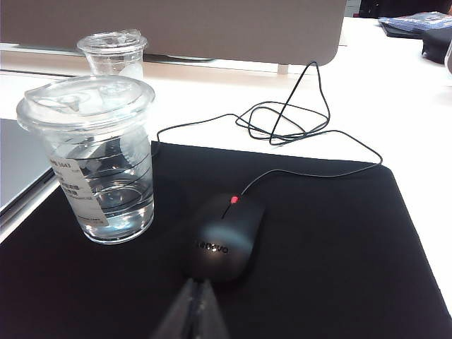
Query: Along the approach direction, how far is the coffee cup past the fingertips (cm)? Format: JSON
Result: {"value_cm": 13.7}
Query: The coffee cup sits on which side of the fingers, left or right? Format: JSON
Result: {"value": "left"}
